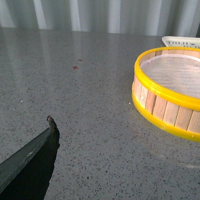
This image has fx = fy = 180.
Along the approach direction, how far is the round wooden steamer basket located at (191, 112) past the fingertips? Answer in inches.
Around 4.6 in to go.
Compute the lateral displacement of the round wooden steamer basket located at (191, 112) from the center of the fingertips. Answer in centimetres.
Probably 8.8 cm right.
